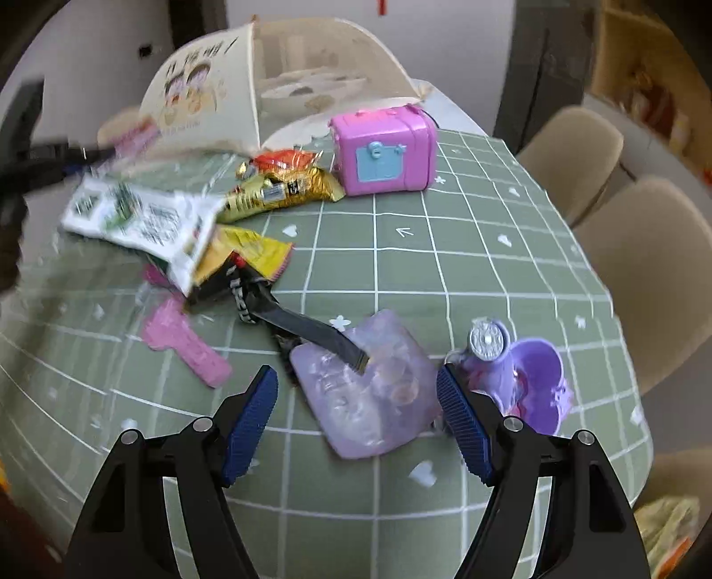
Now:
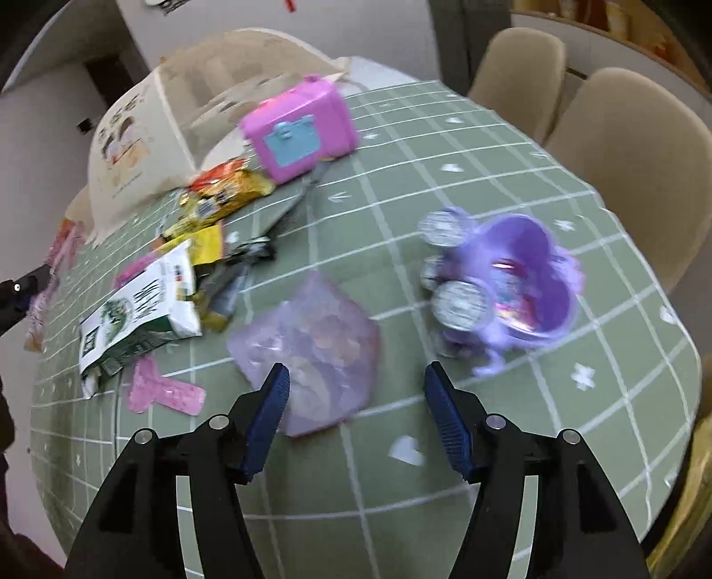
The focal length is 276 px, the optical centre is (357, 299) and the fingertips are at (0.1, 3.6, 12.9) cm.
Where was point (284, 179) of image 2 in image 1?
[356, 193]
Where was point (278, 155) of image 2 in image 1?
[361, 170]
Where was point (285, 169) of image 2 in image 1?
[362, 185]
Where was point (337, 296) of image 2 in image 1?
[407, 342]
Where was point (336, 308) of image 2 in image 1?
[404, 353]
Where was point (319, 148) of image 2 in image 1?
[399, 177]
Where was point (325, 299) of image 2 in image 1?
[396, 341]
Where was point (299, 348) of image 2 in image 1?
[360, 376]
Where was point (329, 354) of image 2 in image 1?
[389, 391]
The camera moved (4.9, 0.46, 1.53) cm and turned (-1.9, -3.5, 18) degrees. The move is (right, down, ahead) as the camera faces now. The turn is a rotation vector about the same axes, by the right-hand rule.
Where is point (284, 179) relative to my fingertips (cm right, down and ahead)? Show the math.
Match in image 1: (356, 193)
Lens distortion: too large to triangulate
Estimated depth ≈ 23.4 cm
Right of the camera ≈ -6.8 cm
Down from the camera ≈ -11.2 cm
Offset = (right, down, depth) - fingertips = (-6.8, -11.2, 23.4) - (0.1, 3.6, 12.9) = (-6.9, -14.8, 10.5) cm
Would closing now pinch that exact spot? no
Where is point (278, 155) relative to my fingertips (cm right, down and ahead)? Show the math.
Match in image 1: (361, 170)
Lens distortion: too large to triangulate
Estimated depth ≈ 21.1 cm
Right of the camera ≈ -6.9 cm
Down from the camera ≈ -12.6 cm
Offset = (right, down, depth) - fingertips = (-6.9, -12.6, 21.1) - (0.1, 3.6, 12.9) = (-7.0, -16.2, 8.2) cm
Would closing now pinch that exact spot? no
